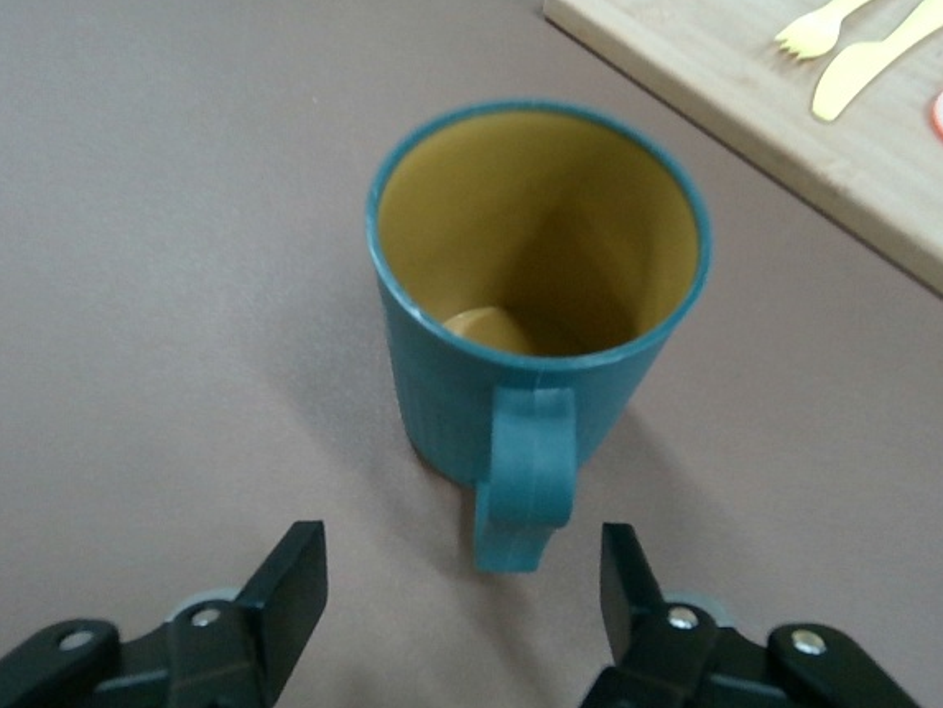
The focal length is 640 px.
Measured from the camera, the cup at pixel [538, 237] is 19.9 cm away.
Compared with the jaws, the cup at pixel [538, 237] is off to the right.
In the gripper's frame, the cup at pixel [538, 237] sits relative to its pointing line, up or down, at 8.8 cm up.
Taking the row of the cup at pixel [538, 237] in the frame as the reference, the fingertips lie below it.
